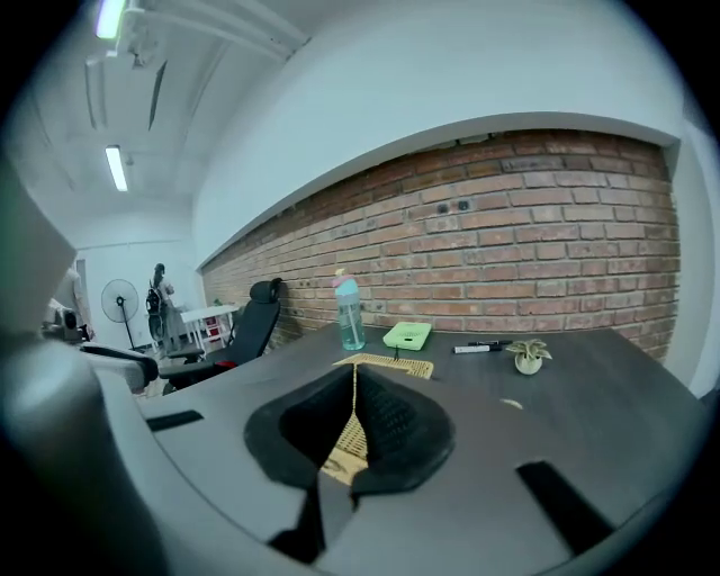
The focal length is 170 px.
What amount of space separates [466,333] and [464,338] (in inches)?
1.50

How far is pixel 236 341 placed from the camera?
993 mm

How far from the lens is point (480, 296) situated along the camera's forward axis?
0.509 m

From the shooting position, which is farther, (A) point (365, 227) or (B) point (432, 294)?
(A) point (365, 227)

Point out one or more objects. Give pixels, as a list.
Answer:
- lid (396, 366)

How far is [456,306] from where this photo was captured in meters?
0.561

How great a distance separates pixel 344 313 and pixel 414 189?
0.522 m

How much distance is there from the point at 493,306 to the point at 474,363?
237mm

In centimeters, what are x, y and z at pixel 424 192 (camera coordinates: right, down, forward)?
(24.2, -33.4, 56.0)

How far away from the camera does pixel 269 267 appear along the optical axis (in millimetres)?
1193

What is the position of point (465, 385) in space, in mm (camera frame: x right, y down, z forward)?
(235, 225, 306)

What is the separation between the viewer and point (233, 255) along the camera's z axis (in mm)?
1622

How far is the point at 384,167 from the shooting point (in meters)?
0.621

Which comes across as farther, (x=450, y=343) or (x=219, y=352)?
(x=219, y=352)

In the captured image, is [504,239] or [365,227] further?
[365,227]

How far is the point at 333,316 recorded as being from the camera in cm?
89.0

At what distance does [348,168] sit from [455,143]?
1.368 ft

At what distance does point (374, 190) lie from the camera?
0.665 metres
